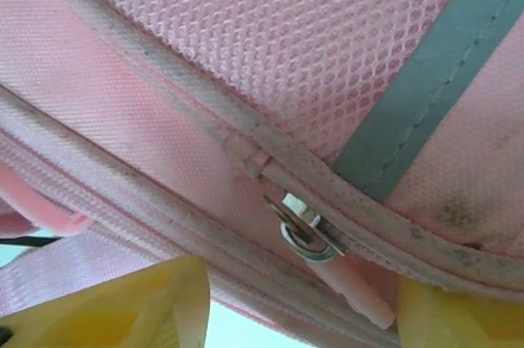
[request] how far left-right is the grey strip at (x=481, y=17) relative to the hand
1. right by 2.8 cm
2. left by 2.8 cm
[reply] 1. right by 2.8 cm
